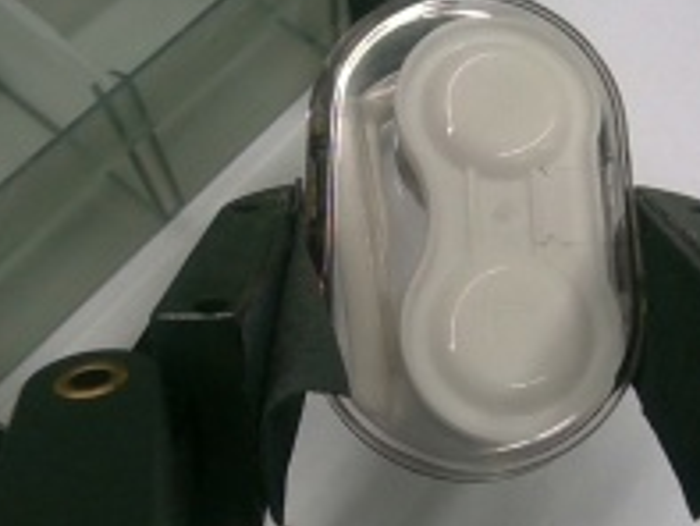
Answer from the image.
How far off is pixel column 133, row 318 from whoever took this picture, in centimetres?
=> The camera is 14.5 centimetres from pixel column 133, row 318.
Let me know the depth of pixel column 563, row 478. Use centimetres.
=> Approximately 13.4 centimetres.
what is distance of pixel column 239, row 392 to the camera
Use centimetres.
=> 7.9 centimetres or so.
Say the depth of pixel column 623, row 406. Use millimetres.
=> I'd say 139 millimetres.
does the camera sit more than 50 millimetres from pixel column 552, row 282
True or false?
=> true
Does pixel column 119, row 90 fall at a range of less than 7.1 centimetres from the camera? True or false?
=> false
